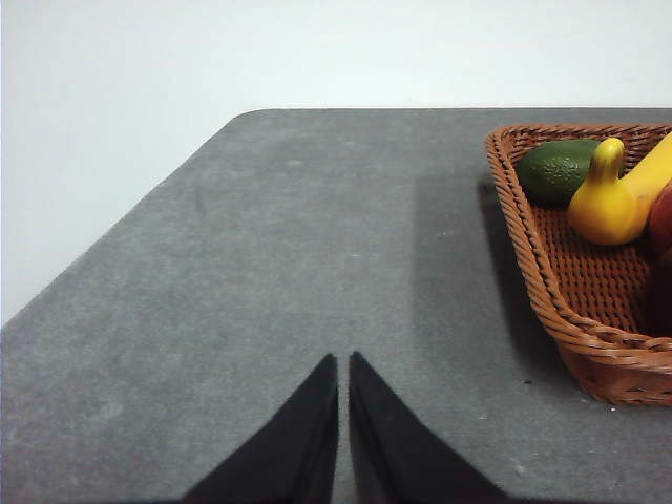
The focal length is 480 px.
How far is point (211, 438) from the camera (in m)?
0.24
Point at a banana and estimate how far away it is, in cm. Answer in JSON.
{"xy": [615, 201], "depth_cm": 30.4}
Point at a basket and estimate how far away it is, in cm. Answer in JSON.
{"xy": [546, 282], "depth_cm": 24.0}
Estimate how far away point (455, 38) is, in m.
0.66
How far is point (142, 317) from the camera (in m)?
0.33
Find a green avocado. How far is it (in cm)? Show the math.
Pixel: (558, 169)
Opposite edges: (557, 141), (561, 207)
Span in pixels = sqrt((561 - 557)^2 + (207 - 141)^2) = 66 px
Real span ≈ 5.5 cm
Distance from the camera = focal length * real span / span in pixels = 480 * 5.5 / 66 = 40.0 cm
